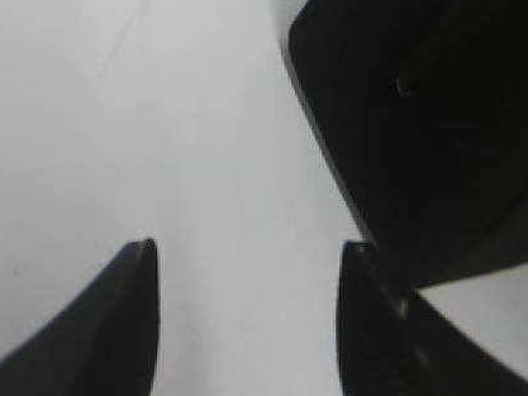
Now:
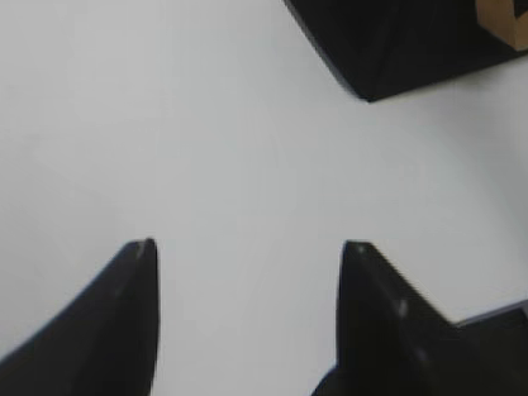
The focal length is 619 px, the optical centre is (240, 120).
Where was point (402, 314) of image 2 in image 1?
on the gripper
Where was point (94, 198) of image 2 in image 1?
out of view
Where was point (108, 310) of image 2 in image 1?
on the gripper
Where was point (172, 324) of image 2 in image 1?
out of view
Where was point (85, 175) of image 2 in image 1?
out of view
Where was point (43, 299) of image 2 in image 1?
out of view
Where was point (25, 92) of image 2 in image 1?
out of view
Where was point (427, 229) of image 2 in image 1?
out of view
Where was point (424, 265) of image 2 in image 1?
out of view
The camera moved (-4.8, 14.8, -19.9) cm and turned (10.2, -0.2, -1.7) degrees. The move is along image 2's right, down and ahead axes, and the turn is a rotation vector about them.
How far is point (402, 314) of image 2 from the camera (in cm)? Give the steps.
Match in image 1: it moves with the camera, so can't triangulate
Depth by eye ≈ 9.0 cm
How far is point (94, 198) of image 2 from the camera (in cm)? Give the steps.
Match in image 1: out of view, so can't triangulate
Depth by eye ≈ 37.4 cm
